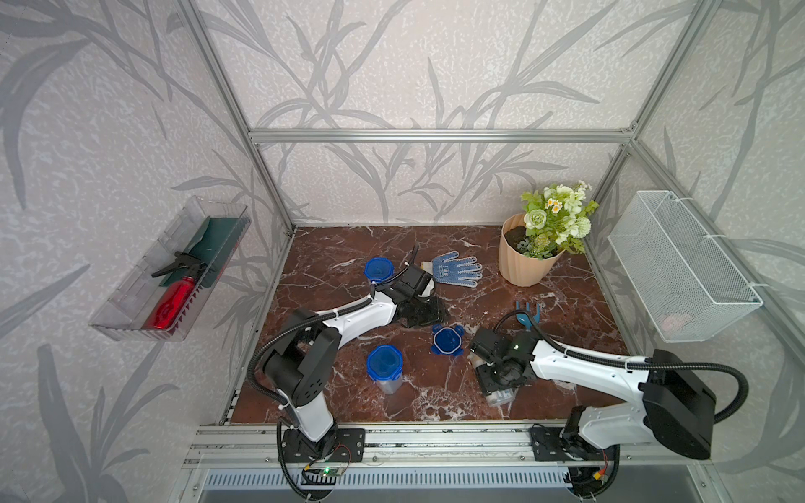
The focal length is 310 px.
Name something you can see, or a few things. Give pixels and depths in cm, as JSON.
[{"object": "green mat in tray", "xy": [217, 237], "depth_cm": 77.5}, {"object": "green white artificial flowers", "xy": [557, 218], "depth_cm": 87.3}, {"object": "red spray bottle", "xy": [170, 304], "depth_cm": 59.7}, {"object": "aluminium frame post", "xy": [238, 112], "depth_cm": 88.7}]
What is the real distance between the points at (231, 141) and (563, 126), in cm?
100.7
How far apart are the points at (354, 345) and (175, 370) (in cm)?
42.0
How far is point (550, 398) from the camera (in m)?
0.82
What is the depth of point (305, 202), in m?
1.19
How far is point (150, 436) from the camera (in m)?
0.65
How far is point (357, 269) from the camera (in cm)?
109.9
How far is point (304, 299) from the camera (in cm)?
102.5
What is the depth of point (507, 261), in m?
0.97
